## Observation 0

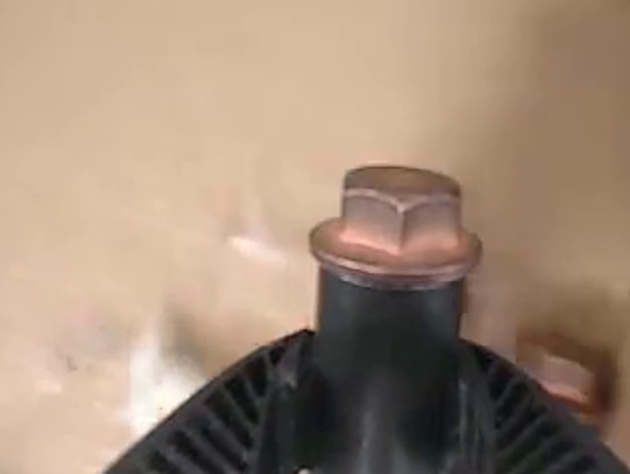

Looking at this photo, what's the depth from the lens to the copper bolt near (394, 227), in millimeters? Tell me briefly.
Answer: Its depth is about 112 mm.
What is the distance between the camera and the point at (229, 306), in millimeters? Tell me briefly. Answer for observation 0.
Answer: It's 188 mm away.
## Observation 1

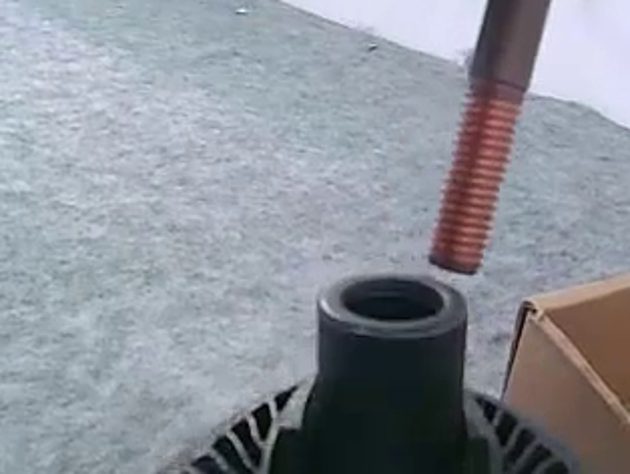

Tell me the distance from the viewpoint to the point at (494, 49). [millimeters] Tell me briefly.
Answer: 126 mm from the camera.
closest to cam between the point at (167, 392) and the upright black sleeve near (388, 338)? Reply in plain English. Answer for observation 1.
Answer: The upright black sleeve near (388, 338), by the look of it.
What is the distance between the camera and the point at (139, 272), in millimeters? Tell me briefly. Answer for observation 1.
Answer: Roughly 318 mm from the viewpoint.
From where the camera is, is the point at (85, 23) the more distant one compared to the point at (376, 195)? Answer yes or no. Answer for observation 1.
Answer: yes
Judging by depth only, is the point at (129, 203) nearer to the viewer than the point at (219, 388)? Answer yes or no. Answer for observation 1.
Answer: no
